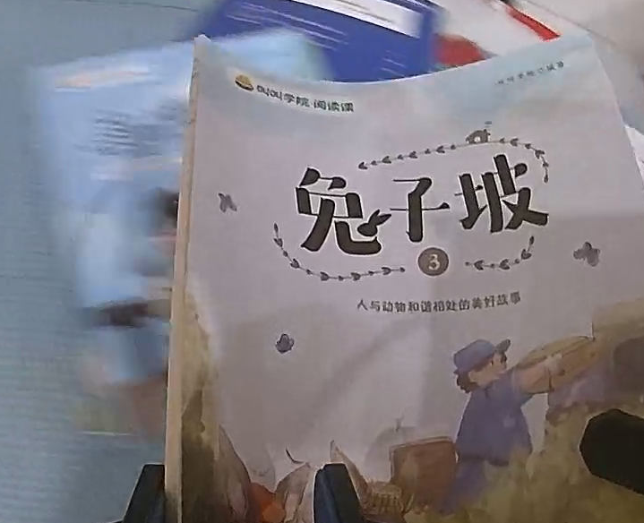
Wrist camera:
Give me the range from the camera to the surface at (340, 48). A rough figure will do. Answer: It's 35 centimetres away.
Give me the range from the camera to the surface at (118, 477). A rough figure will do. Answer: It's 20 centimetres away.
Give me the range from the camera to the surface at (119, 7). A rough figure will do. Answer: It's 32 centimetres away.
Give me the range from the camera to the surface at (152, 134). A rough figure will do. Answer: It's 26 centimetres away.
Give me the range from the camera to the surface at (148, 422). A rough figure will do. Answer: It's 21 centimetres away.
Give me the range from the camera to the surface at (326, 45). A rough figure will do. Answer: It's 35 centimetres away.
